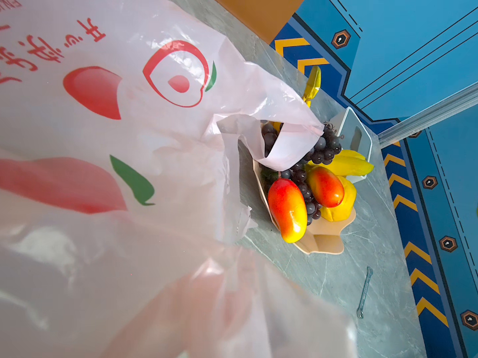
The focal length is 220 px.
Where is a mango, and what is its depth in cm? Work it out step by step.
Location: (287, 204)
Edge pixels: (276, 180), (301, 237)
Size in pixels = √((301 - 276)² + (237 - 180)²) = 62 px
Physical size ≈ 7.9 cm
Depth = focal length × physical size / size in pixels = 220 × 7.9 / 62 = 28.0 cm
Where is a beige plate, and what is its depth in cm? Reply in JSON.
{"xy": [320, 240], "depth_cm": 39.8}
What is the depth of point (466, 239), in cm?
66.3
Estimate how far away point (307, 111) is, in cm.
26.9
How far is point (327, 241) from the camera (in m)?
0.399
